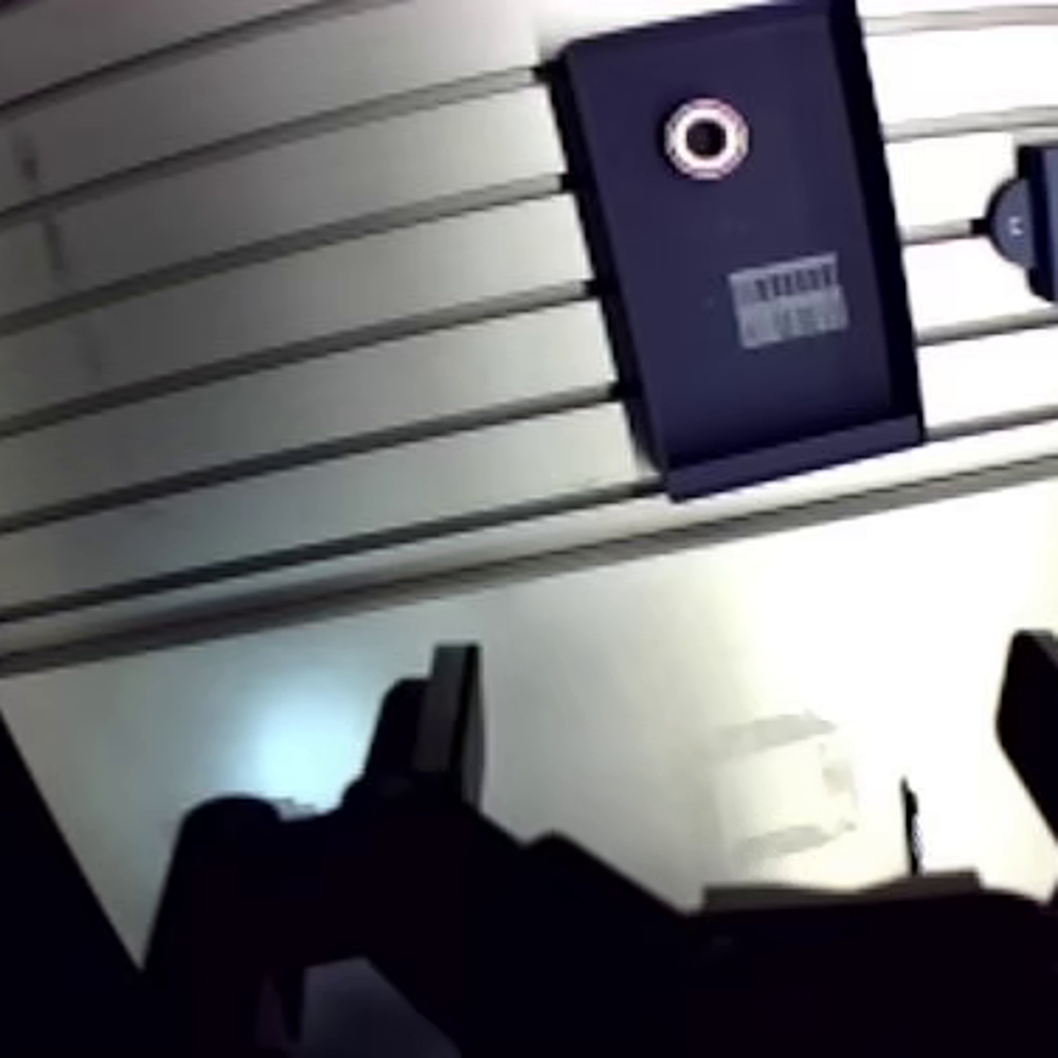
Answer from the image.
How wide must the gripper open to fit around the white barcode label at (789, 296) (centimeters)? About 3.6 centimeters.
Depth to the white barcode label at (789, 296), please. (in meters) About 0.473 meters.
